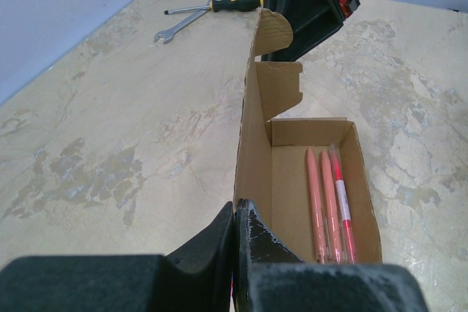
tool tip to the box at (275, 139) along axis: 18 cm
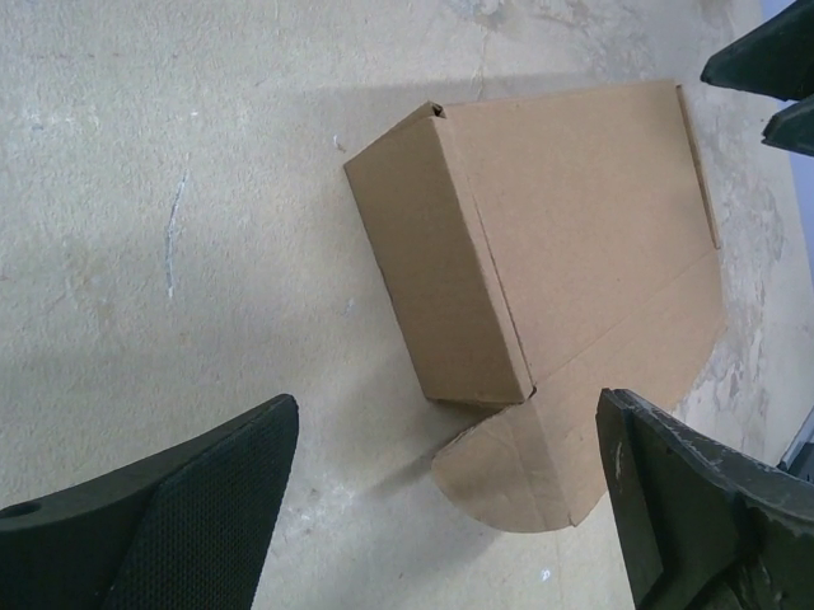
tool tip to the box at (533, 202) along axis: 7 cm
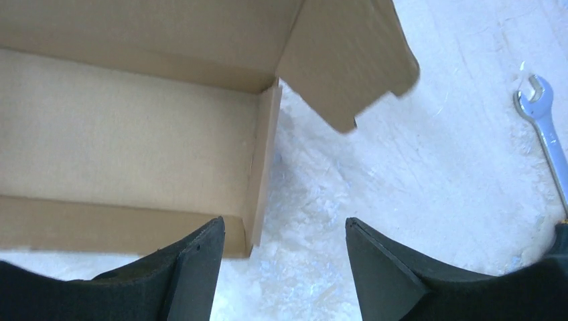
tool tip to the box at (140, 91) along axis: 9 cm
